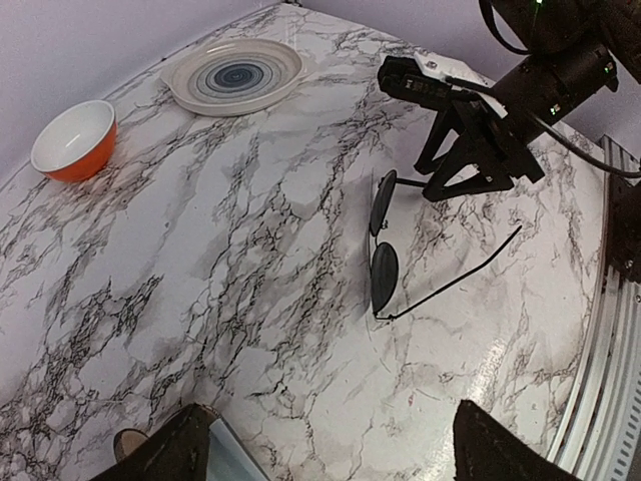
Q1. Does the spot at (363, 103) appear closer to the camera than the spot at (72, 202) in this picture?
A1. no

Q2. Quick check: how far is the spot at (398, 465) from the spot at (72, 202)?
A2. 427 millimeters

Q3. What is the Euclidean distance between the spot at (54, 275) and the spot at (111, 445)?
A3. 184 millimeters

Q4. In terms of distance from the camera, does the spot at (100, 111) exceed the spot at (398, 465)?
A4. yes

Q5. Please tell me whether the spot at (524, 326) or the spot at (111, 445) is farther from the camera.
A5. the spot at (524, 326)

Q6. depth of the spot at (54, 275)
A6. 275 millimeters

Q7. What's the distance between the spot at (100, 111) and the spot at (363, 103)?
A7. 338 millimeters

